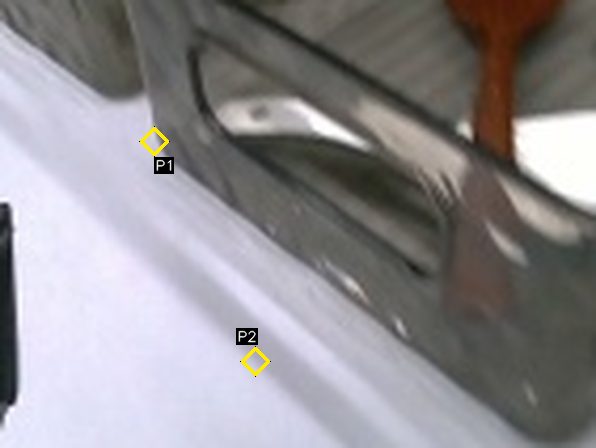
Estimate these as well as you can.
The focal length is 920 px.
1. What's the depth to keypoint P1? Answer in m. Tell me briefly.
Looks like 0.285 metres.
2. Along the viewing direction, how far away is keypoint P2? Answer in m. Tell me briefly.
Close to 0.226 metres.
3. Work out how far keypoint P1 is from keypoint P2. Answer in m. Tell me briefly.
About 0.090 metres apart.
